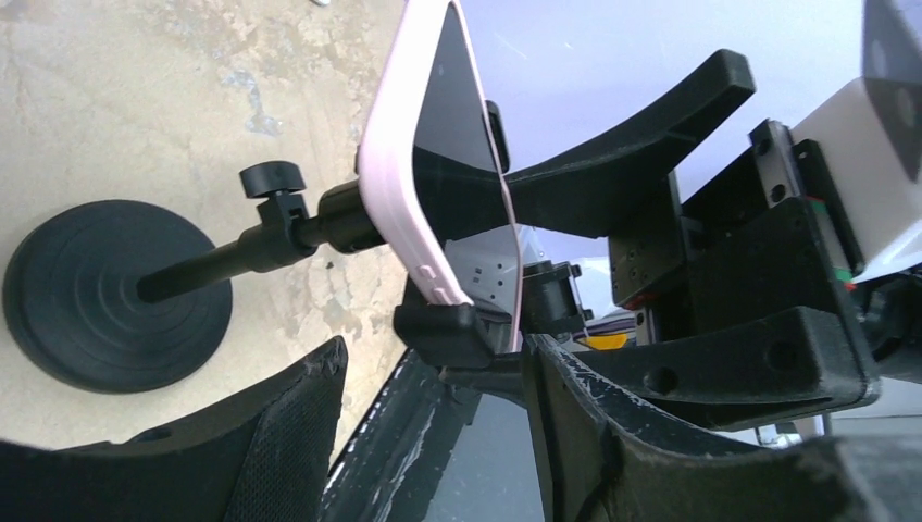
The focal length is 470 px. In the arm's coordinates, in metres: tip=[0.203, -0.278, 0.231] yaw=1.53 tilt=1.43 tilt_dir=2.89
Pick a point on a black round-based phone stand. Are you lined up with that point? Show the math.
Black round-based phone stand: pixel (120, 345)
Spot straight below the gripper: (443, 344)
Gap right in the picture ≈ -0.017 m
Gap up in the picture ≈ 0.031 m
Picture right, in the arm's axes = (cos(yaw), sin(yaw)) = (cos(1.53), sin(1.53)) = (0.041, 0.999)
Picture up, in the arm's axes = (-sin(yaw), cos(yaw)) = (-0.999, 0.041)
Move = gap right × picture right + gap up × picture up = -0.017 × (0.041, 0.999) + 0.031 × (-0.999, 0.041) = (-0.032, -0.016) m
New position = tip + move = (0.203, -0.278) + (-0.032, -0.016) = (0.171, -0.294) m
Distance to move = √((-0.032)² + (-0.016)²) = 0.036 m
Lined up (within 0.02 m)? 0.036 ≥ 0.02, so no
